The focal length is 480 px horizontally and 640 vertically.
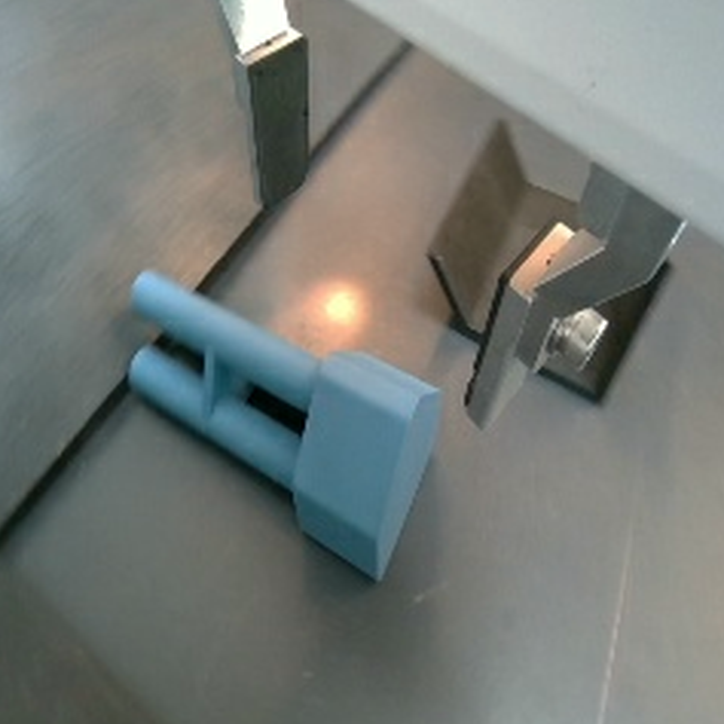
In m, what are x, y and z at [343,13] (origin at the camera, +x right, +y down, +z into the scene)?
(-0.016, -0.218, 0.401)

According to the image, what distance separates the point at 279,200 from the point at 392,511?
10.1cm

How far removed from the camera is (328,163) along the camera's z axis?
36.5 centimetres

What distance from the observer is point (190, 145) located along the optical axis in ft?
0.96

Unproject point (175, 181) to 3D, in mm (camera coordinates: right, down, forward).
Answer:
(-112, -81, 283)

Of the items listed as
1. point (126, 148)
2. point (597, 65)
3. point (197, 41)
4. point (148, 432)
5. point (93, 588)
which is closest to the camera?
point (597, 65)

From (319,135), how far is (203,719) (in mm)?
298

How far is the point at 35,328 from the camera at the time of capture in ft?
0.74

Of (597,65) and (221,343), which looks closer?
(597,65)

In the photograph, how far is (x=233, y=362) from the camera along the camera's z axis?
213mm

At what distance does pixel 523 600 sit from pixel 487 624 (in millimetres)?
19

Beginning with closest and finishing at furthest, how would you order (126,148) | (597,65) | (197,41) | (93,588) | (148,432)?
(597,65)
(93,588)
(148,432)
(126,148)
(197,41)

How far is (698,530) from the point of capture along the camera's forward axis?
22.6cm

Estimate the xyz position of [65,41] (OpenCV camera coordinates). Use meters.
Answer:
(-0.160, -0.130, 0.252)

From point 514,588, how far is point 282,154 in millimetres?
166

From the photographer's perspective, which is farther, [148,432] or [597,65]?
[148,432]

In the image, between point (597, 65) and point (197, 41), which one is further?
point (197, 41)

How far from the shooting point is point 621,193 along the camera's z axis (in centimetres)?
9.1

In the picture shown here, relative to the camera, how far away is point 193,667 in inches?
7.51

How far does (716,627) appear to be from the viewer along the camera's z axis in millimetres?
205

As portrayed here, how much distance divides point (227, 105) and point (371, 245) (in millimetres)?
118

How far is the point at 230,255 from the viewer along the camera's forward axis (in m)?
0.31

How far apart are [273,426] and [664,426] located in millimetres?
202
